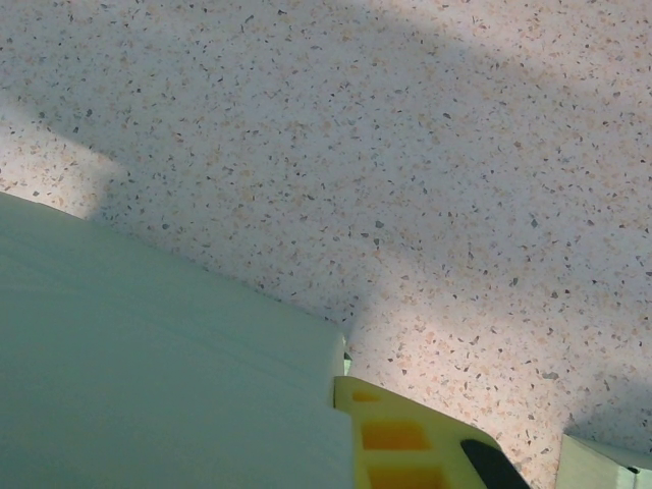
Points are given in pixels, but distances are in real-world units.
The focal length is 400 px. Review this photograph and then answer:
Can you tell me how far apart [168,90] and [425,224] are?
15.7cm

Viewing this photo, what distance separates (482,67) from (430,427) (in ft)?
0.680

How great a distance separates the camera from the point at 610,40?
21.5 centimetres

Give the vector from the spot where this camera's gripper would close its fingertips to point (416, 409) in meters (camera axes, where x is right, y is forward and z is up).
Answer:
(0.015, -0.020, 0.005)

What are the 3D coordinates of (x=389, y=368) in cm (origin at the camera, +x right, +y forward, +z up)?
(3.0, 19.1, -5.7)

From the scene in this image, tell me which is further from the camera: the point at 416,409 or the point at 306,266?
the point at 306,266

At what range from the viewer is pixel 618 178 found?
0.664 ft

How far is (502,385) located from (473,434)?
141 mm

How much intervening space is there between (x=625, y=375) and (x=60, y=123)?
1.039 ft

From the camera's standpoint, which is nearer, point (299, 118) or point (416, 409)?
point (416, 409)

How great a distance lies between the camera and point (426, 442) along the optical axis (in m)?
0.064

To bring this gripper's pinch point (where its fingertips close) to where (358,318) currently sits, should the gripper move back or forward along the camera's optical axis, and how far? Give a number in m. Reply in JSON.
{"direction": "forward", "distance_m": 0.102}

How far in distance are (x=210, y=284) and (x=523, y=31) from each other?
0.216m

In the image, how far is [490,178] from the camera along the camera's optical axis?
0.671 feet

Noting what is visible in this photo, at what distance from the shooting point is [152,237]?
8.07 inches

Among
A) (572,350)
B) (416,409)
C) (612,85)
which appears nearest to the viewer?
(416,409)

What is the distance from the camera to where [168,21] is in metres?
0.226

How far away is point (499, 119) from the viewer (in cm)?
21.0

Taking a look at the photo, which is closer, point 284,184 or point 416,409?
point 416,409

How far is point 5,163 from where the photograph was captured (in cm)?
21.4

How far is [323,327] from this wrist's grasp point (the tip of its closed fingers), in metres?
0.097

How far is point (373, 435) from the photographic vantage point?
0.235ft

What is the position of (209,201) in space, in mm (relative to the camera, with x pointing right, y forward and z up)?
(-61, 207, 25)

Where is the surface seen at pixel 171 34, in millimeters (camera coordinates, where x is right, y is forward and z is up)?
(-89, 224, 122)

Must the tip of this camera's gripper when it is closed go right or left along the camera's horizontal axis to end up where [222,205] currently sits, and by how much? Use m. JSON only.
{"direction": "left", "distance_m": 0.056}

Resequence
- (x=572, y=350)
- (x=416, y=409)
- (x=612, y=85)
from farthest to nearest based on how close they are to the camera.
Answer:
1. (x=612, y=85)
2. (x=572, y=350)
3. (x=416, y=409)
